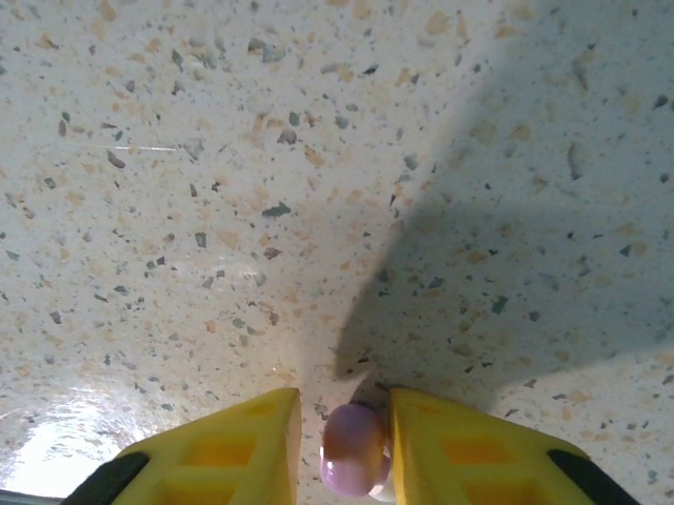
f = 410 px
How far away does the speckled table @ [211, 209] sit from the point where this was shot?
8.3cm.

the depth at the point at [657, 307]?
7.8cm.

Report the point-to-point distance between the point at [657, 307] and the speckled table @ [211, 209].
8.9cm.

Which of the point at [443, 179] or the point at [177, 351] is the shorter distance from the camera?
The point at [443, 179].

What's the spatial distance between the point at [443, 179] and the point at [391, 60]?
2.2cm.

